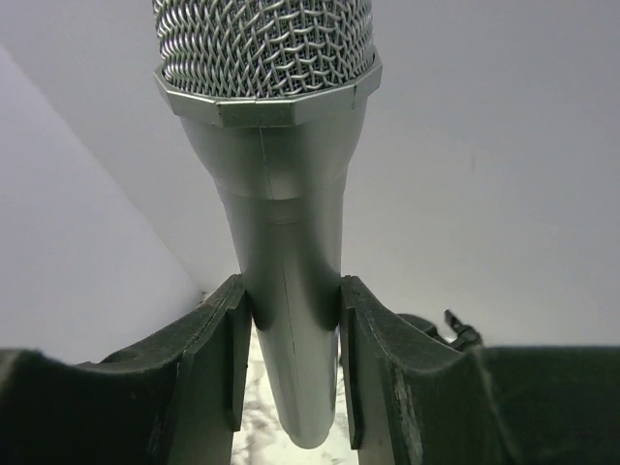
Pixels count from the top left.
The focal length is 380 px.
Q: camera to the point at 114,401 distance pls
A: ~47 millimeters
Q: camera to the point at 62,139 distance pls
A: ~661 millimeters
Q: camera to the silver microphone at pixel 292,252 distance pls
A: ~105 millimeters
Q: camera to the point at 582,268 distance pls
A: ~417 millimeters
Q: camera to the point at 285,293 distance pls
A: ~116 millimeters
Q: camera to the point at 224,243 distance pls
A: ~737 millimeters
